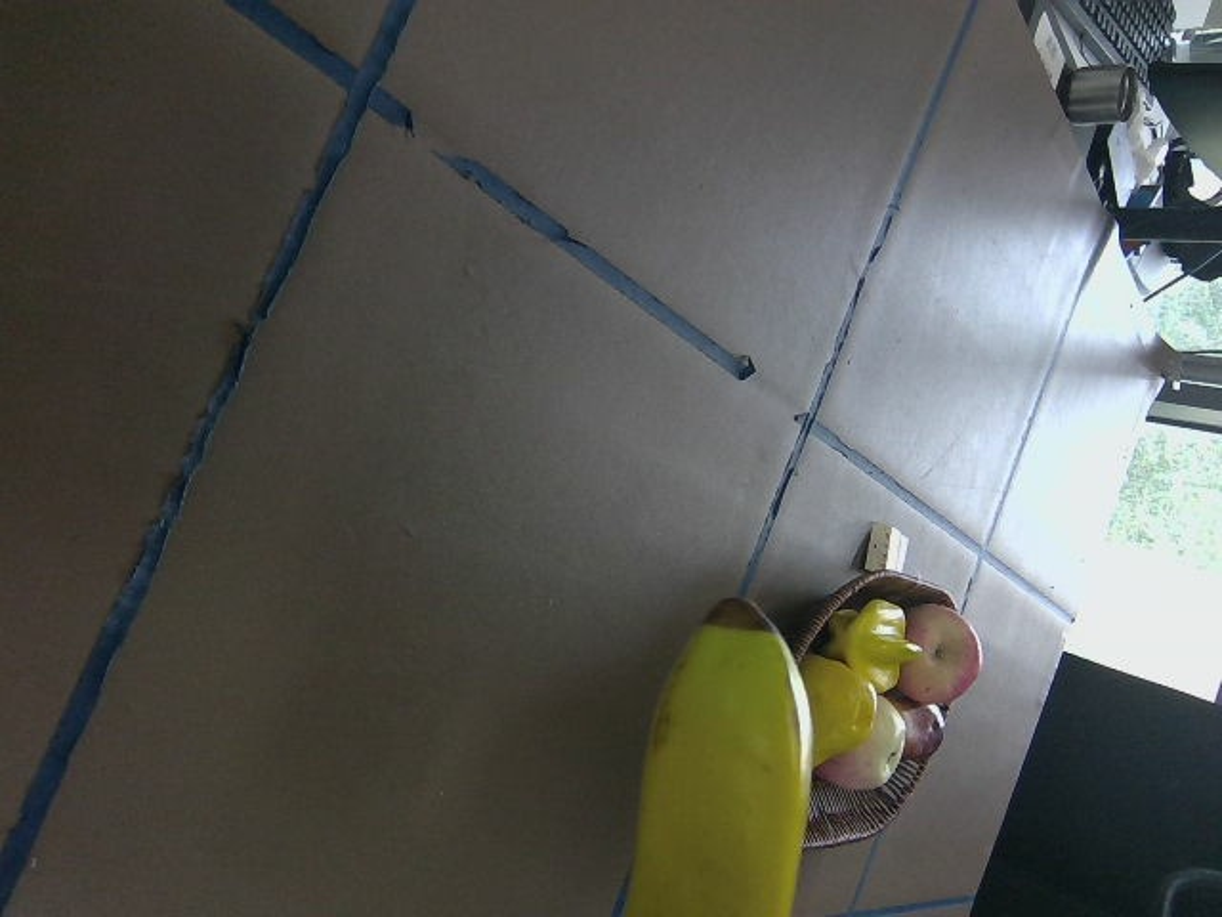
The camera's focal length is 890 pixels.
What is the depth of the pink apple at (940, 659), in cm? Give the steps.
Physical size ≈ 7.9 cm
Edges: (937, 701), (946, 606)
Size in pixels = √((946 - 937)² + (701 - 606)²) = 95 px
Depth = focal length × physical size / size in pixels = 890 × 7.9 / 95 = 74.0 cm
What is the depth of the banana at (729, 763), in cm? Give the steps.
Physical size ≈ 2.4 cm
Edges: (648, 753), (811, 773)
Size in pixels = √((811 - 648)² + (773 - 753)²) = 164 px
Depth = focal length × physical size / size in pixels = 890 × 2.4 / 164 = 13.0 cm
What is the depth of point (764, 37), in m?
0.52
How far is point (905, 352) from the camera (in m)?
0.72
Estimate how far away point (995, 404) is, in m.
0.88
